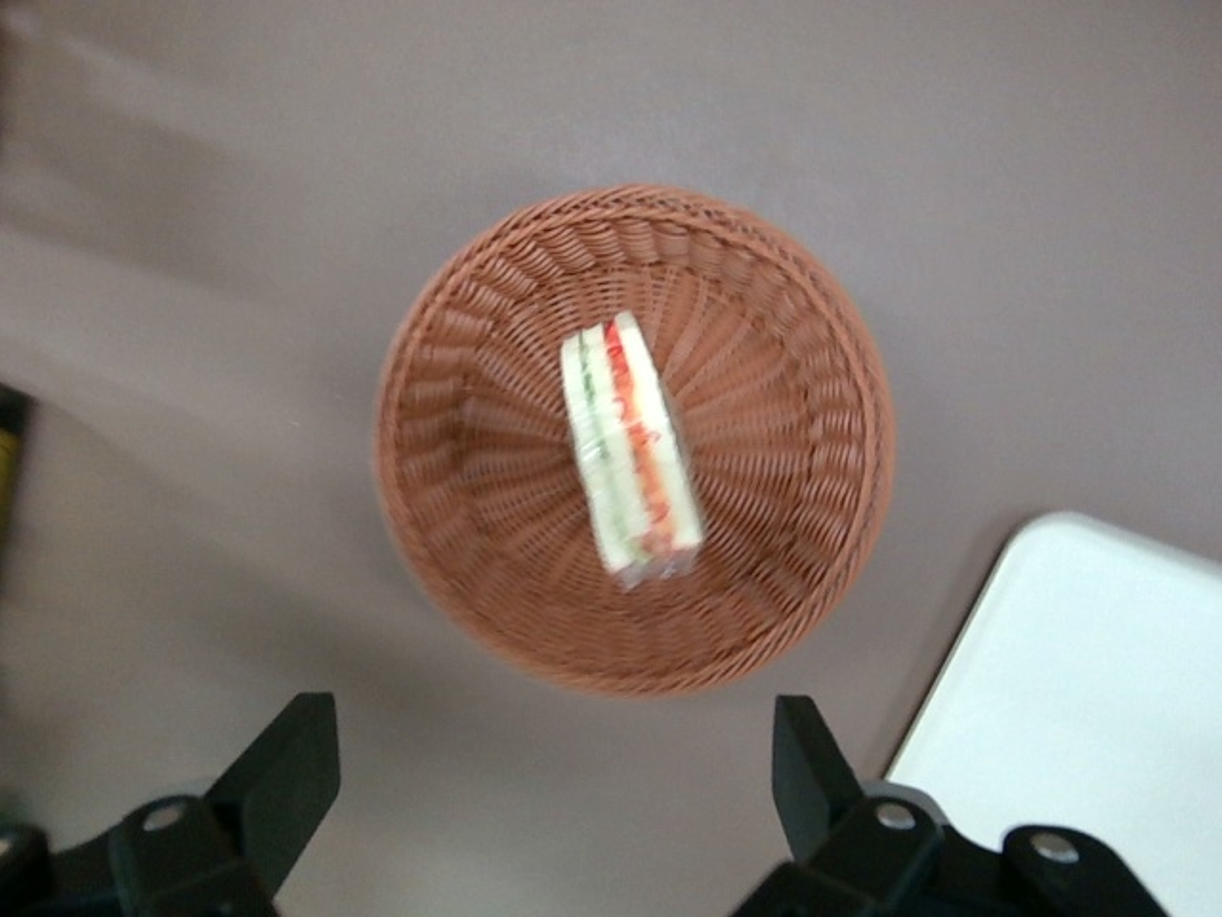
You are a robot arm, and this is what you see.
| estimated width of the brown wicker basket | 288 millimeters |
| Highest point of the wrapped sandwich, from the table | 132 millimeters |
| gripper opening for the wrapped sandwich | 53 millimeters |
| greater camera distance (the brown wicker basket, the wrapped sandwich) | The brown wicker basket |
